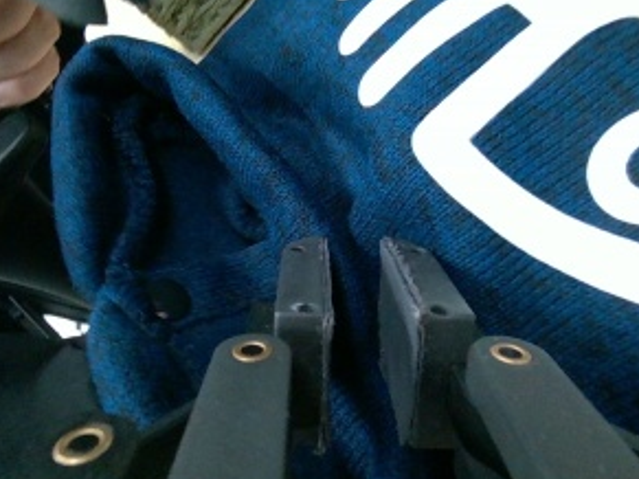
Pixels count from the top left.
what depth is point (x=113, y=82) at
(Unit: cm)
17.2 centimeters.
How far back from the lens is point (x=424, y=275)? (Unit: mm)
90 millimeters.
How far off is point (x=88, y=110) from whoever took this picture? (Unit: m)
0.169 meters.
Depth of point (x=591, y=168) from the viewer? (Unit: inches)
3.8 inches.
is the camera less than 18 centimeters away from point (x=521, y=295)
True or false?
True.
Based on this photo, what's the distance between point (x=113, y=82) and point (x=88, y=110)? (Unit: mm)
14 millimeters.
